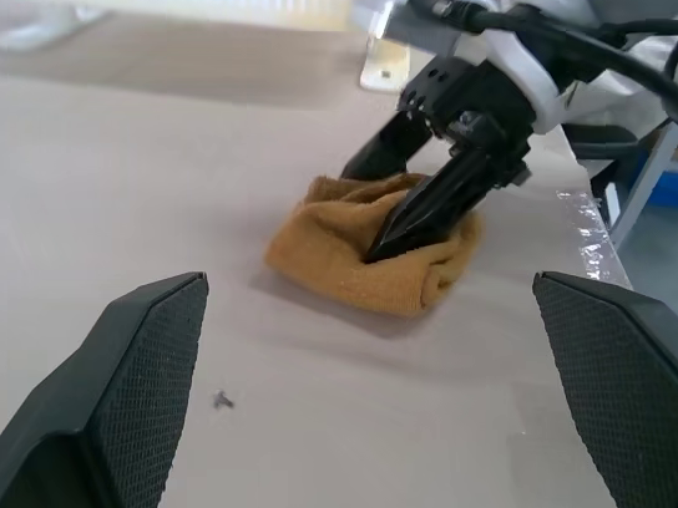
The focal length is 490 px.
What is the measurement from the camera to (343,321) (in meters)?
0.216

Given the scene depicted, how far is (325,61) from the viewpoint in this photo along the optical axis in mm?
473

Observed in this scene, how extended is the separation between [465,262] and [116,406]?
0.658 feet

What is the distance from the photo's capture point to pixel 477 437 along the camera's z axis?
17.8 cm

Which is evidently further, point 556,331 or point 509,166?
point 509,166

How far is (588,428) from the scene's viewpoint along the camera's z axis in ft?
0.273

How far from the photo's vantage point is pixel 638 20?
0.205 m

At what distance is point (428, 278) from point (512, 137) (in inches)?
2.92

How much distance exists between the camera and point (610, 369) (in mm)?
77

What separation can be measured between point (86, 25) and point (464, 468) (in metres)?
0.575

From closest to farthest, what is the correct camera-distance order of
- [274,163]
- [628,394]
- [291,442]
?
[628,394]
[291,442]
[274,163]

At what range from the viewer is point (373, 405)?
0.185 m

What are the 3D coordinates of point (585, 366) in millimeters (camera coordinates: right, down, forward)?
(42, 19, 85)

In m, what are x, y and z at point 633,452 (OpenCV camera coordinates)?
(0.043, 0.029, 0.071)

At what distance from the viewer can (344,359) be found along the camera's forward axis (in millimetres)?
201

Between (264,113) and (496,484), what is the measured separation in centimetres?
30.3

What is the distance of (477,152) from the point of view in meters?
0.223

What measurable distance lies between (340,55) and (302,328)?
36.1 centimetres

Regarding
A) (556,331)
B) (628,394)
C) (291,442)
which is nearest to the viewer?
(628,394)

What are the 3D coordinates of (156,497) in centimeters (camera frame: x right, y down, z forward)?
(-2.8, 3.8, 7.4)

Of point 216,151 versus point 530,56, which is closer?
point 530,56

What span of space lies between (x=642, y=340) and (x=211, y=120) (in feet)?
1.128

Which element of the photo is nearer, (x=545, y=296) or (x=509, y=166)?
(x=545, y=296)
